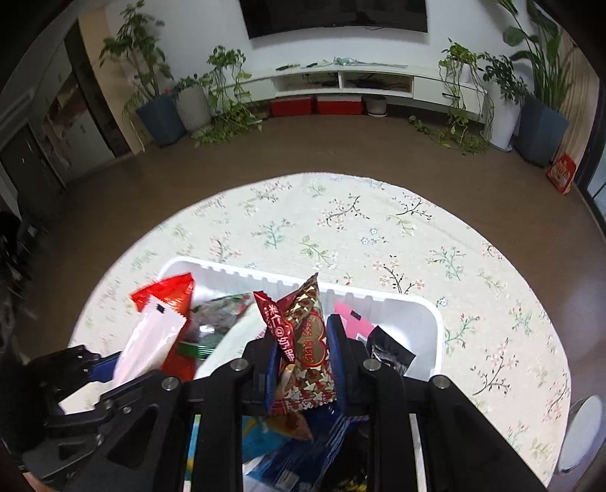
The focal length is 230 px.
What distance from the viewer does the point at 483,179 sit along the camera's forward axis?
0.94m

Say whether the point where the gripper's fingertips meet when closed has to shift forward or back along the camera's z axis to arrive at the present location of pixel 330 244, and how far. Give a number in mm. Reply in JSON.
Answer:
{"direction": "forward", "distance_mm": 110}

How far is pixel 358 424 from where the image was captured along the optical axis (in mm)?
111

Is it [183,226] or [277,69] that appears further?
[277,69]

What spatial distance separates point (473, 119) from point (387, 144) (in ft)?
2.47

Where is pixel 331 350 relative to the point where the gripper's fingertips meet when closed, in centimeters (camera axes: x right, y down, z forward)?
(1.1, 0.0, -3.8)

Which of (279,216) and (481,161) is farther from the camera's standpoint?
(481,161)

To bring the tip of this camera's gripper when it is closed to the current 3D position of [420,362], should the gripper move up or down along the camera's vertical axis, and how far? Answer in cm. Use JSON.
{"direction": "down", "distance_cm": 3.9}

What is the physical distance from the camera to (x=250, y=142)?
56.30 inches

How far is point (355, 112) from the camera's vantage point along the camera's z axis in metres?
1.44

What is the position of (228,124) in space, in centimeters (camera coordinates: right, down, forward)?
(-60.7, -111.4, 155.9)

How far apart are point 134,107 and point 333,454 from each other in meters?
2.85

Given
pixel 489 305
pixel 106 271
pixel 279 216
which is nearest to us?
pixel 489 305

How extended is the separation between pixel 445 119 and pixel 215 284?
1.91 m

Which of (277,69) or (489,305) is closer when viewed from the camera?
(489,305)

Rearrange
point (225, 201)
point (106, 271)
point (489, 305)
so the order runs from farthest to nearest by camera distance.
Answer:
point (106, 271) > point (225, 201) > point (489, 305)

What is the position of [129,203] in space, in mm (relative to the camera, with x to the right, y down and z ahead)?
(-1331, -456, 1372)

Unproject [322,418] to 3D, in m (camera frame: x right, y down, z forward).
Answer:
(0.010, 0.084, 0.104)

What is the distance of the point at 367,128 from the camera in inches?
52.05

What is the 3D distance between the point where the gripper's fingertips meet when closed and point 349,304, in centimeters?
6.5

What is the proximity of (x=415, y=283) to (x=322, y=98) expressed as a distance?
1741 millimetres

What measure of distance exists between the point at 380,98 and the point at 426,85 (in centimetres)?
39.0

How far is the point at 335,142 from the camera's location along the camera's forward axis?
4.127ft

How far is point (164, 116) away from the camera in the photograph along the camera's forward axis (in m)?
1.53

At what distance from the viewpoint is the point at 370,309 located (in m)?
0.18

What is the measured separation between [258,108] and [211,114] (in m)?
0.51

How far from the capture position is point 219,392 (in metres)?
0.06
